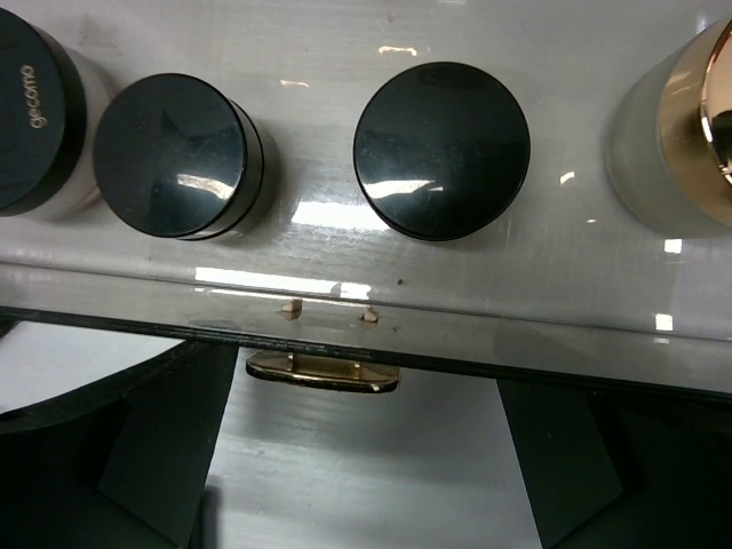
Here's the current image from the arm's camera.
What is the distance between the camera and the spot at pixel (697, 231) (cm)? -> The distance between the lens and the spot at pixel (697, 231) is 12.1 centimetres.
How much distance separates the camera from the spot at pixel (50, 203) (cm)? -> From the viewpoint of this photo, the spot at pixel (50, 203) is 14.3 centimetres away.
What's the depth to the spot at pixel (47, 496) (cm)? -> The estimated depth of the spot at pixel (47, 496) from the camera is 6.4 centimetres.
